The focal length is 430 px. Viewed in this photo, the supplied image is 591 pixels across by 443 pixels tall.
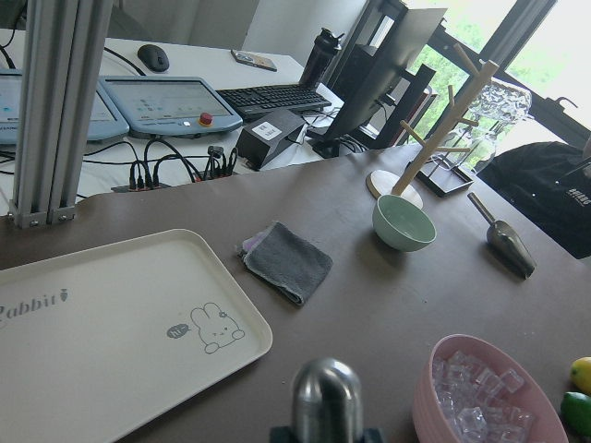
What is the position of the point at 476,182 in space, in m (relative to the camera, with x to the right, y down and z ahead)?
(0.548, -0.127, 1.308)

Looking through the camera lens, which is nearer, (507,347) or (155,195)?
(155,195)

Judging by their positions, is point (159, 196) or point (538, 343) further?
point (538, 343)

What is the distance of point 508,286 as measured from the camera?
93.0 centimetres

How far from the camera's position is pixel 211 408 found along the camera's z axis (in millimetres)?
456

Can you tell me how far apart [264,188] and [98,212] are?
305mm

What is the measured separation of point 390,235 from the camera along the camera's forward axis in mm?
798

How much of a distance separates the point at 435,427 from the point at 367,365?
0.465 ft

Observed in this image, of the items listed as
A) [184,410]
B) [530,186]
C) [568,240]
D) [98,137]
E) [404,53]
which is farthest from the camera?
[530,186]

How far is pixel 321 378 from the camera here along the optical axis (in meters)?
0.16

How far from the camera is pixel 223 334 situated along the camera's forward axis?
0.53 metres

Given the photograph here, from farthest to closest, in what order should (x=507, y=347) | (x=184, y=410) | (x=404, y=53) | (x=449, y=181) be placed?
(x=449, y=181) > (x=404, y=53) > (x=507, y=347) > (x=184, y=410)

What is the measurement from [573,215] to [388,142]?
97.6 cm

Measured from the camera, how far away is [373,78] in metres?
0.95

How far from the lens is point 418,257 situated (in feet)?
2.81

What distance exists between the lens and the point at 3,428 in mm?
362

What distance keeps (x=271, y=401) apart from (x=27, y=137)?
38.6 cm

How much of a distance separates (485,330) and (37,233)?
72.5cm

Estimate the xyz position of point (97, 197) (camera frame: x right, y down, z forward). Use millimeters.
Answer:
(-279, -38, 603)

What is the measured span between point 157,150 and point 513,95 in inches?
29.07

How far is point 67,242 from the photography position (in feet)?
1.73

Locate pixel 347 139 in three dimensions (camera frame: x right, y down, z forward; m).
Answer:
(0.155, -0.253, 1.291)

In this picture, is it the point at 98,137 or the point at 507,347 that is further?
the point at 98,137
